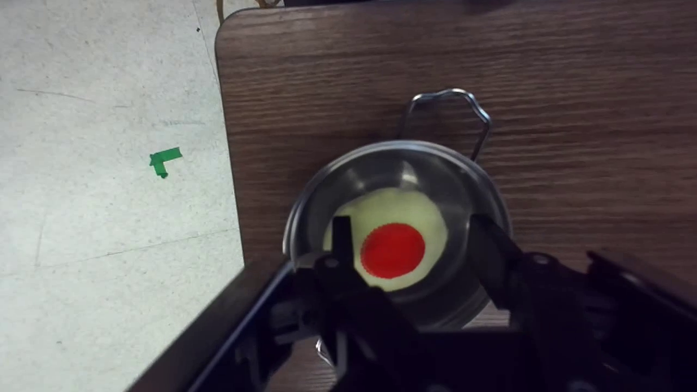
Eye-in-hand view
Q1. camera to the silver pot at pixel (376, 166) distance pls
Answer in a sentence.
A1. That's 17.5 cm.

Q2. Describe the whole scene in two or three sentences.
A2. A shiny metal pot with a wire-like handle sits on a dark brown wood-grain tabletop, holding a pale object with a red round center. Dark gripper fingers reach in from the bottom of the view. To the left is a light, speckled surface with a small piece of green tape on it.

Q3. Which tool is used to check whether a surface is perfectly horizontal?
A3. A spirit level

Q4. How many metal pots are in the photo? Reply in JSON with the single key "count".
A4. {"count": 1}

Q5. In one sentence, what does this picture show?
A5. A dark gripper is positioned over a silver metal pot on a brown wood-grain surface, with a pale, red-centered object inside the pot.

